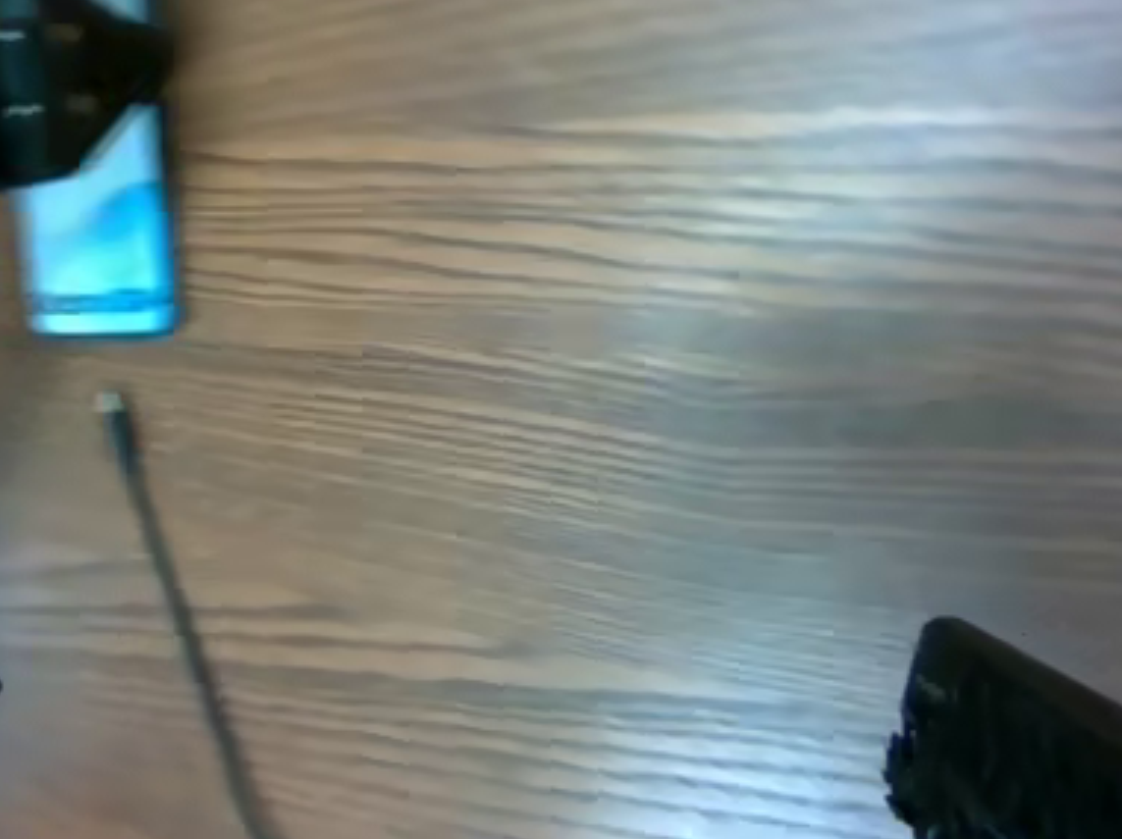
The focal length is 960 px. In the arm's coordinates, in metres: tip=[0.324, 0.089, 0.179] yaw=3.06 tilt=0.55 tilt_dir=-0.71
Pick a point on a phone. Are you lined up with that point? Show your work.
Phone: at (92, 216)
Going straight down, the gripper lands at: (756, 369)
Gap right in the image ~ -0.235 m
Gap up in the image ~ 0.039 m
Image right, in the arm's axes = (cos(yaw), sin(yaw)) = (cos(3.06), sin(3.06)) = (-0.997, 0.082)
Image up, in the arm's axes = (-sin(yaw), cos(yaw)) = (-0.082, -0.997)
Move = gap right * image right + gap up * image up = -0.235 * (-0.997, 0.082) + 0.039 * (-0.082, -0.997) = (0.231, -0.058) m
New position = tip + move = (0.324, 0.089) + (0.231, -0.058) = (0.555, 0.031) m
Distance to move = sqrt(0.231**2 + (-0.058)**2) = 0.238 m
Lined up (within 0.02 m)? 0.238 >= 0.02, so no
